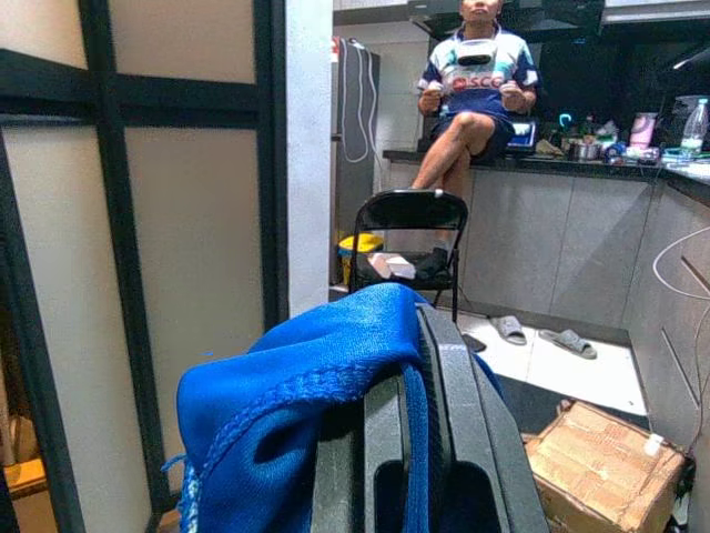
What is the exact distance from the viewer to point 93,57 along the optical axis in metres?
0.760

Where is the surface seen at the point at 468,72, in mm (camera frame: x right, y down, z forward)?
(492, -828, 1960)

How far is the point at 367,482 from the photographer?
0.063 meters

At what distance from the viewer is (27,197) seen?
70.3cm

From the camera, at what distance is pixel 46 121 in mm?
720

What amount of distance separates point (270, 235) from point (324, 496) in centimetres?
103.5

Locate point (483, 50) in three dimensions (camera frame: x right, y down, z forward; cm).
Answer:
(55.0, -91.6, 193.9)

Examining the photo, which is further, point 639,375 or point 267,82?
point 639,375

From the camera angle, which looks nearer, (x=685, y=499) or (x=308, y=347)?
(x=308, y=347)

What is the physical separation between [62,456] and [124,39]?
73.3 cm

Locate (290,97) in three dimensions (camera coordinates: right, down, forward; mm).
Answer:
(-151, -377, 1025)

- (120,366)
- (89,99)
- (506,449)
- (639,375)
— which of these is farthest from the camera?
(639,375)

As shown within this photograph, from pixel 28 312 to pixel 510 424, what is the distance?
31.91 inches

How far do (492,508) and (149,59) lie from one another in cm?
94.8

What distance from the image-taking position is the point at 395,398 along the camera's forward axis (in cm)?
7.6

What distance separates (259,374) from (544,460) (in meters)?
1.176

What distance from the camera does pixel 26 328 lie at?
685mm

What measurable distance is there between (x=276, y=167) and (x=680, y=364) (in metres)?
1.241

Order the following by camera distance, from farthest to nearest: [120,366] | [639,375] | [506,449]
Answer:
[639,375] > [120,366] > [506,449]

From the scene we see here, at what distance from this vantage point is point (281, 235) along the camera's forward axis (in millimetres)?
1085

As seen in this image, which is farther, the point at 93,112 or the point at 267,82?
the point at 267,82

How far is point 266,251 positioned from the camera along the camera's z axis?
108.1cm

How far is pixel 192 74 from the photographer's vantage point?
870 mm
